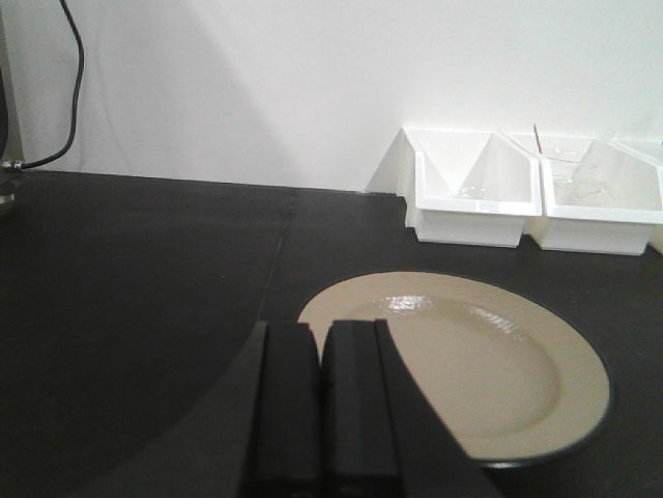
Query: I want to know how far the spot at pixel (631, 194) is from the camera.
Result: Around 0.696 m
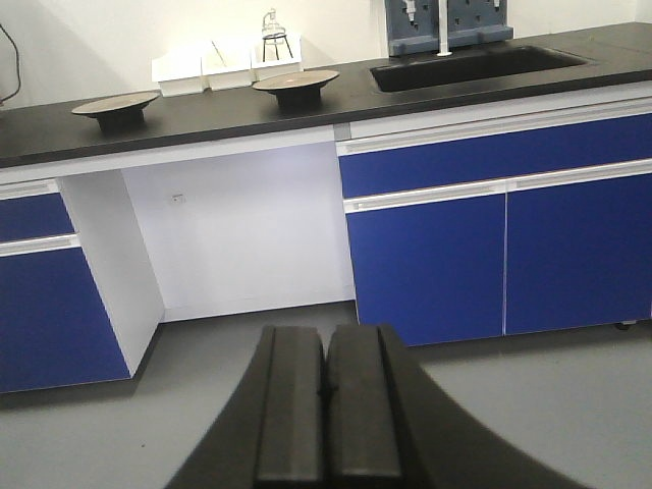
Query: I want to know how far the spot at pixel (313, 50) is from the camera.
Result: Around 1.756 m
